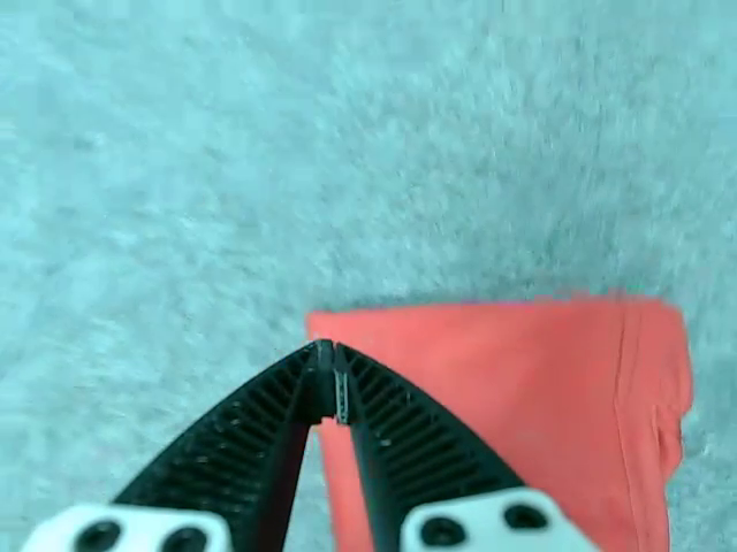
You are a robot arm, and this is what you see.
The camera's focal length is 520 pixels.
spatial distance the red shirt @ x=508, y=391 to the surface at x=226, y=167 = 168 millimeters.
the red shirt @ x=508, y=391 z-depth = 240 millimeters.
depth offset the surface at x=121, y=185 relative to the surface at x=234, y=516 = 169 millimeters.
